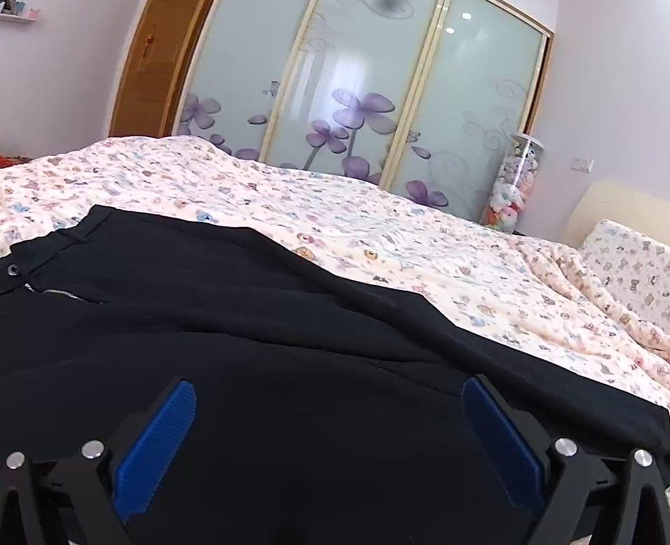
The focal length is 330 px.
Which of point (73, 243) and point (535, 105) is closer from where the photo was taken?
point (73, 243)

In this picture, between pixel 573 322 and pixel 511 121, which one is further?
pixel 511 121

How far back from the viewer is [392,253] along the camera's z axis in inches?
25.86

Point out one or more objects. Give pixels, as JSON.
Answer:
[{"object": "pale bear-print cover", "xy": [384, 220]}, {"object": "pillow", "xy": [648, 273]}]

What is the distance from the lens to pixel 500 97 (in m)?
1.85

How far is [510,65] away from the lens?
1.75 meters

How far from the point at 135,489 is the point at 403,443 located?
0.18m

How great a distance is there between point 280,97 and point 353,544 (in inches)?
87.90

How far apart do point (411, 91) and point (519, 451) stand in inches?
88.14

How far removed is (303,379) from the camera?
0.21 metres

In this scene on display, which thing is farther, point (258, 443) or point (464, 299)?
point (464, 299)

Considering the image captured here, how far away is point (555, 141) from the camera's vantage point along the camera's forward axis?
1.63m

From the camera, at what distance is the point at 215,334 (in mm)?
220

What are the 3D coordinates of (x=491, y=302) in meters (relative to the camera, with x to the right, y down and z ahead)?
(0.274, 0.049, 0.523)

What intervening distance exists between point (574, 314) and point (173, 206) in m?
0.88

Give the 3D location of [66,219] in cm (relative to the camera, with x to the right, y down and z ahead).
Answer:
(-38.5, -8.4, 34.6)

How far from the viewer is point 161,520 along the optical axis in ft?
0.33

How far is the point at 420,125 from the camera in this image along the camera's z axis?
6.430 feet
